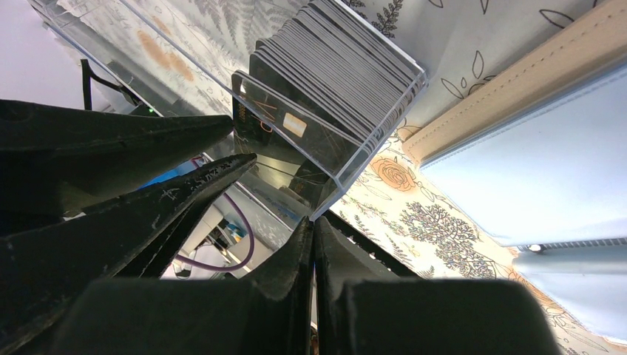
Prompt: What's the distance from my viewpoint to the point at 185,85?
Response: 31.1 cm.

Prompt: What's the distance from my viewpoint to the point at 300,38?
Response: 11.6 cm.

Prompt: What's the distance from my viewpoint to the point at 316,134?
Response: 11.5 cm.

